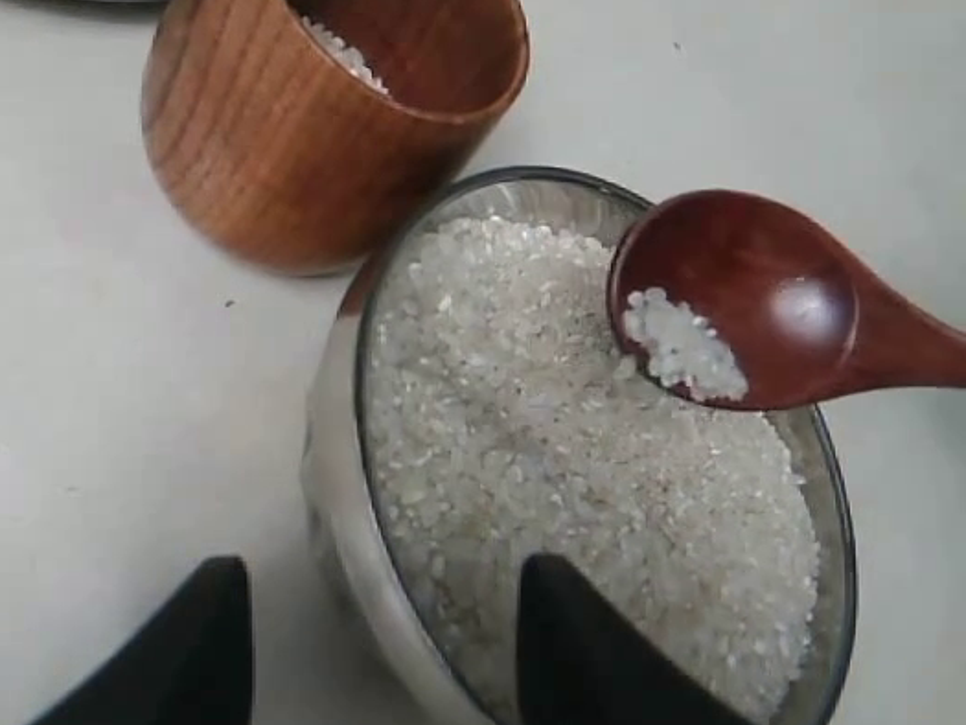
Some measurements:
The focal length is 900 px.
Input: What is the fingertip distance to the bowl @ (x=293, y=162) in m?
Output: Around 0.102 m
